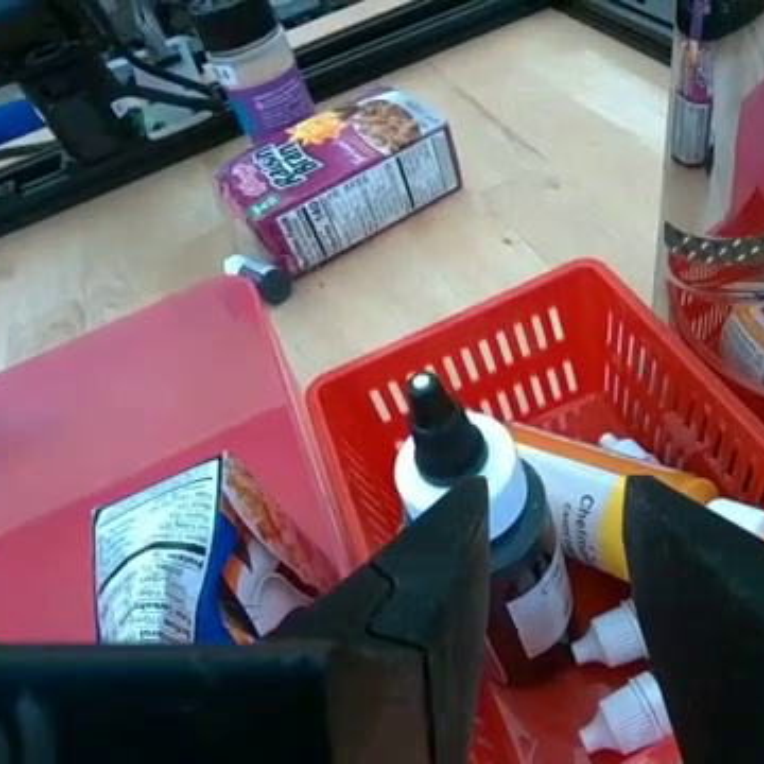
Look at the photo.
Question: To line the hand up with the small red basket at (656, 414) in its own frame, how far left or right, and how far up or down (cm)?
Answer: Right 4.5 centimetres / down 3.3 centimetres

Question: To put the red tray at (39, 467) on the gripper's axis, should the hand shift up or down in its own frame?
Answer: Down

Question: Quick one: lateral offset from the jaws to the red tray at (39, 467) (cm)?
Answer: Left 19.4 centimetres

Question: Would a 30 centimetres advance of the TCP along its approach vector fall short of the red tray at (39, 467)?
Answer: No

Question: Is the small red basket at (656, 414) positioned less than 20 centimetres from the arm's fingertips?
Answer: Yes

